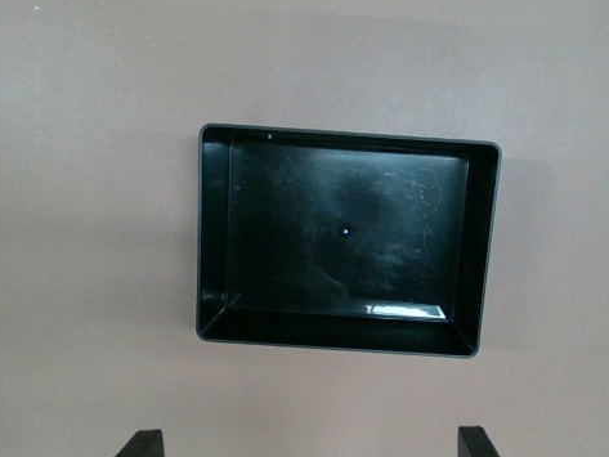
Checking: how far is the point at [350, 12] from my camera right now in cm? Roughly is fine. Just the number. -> 61
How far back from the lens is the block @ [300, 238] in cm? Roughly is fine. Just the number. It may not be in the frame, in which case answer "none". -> none
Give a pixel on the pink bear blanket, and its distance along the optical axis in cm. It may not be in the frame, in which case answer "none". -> none
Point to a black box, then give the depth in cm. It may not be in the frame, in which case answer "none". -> [344, 240], 65cm
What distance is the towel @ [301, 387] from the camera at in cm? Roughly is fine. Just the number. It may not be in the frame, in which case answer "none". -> none
